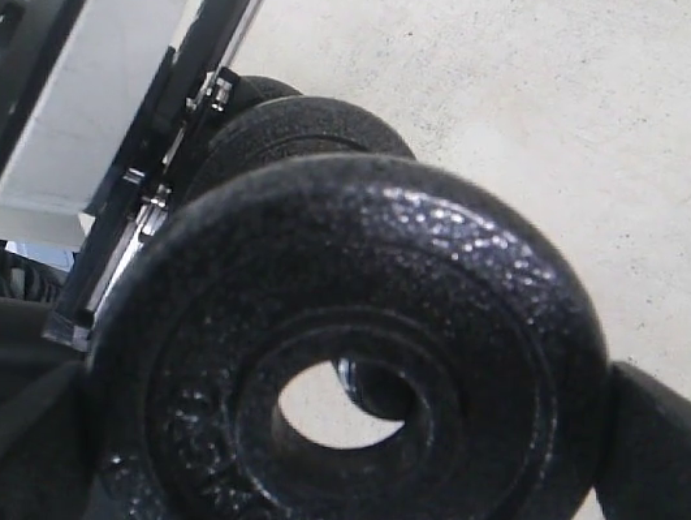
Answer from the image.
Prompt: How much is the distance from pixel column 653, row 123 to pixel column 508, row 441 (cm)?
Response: 17.0 cm

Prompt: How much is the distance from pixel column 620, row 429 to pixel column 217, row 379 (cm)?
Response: 6.8 cm

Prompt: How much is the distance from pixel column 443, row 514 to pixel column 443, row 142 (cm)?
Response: 22.5 cm

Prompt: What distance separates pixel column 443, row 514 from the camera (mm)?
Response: 119 mm

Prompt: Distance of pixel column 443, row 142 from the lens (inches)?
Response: 12.5 in

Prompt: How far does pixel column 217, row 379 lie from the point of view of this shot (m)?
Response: 0.111 m

